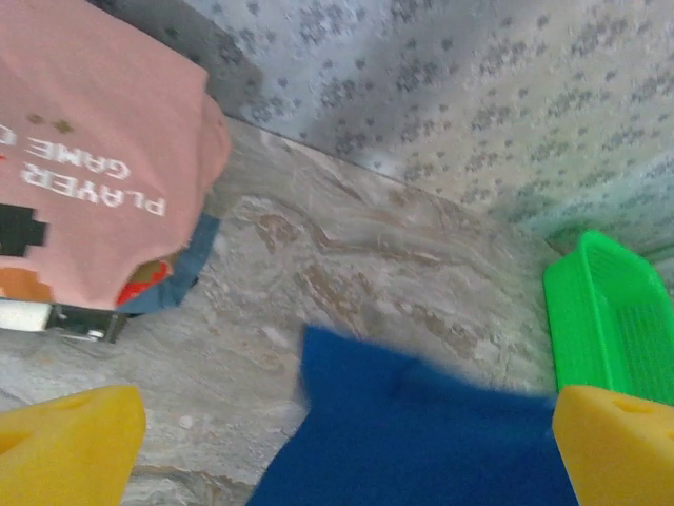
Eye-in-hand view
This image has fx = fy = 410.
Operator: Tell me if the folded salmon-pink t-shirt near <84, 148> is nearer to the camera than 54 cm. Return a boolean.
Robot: true
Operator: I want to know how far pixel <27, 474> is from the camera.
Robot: Maybe 6.2 cm.
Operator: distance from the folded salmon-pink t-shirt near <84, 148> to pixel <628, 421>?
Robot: 29.9 cm
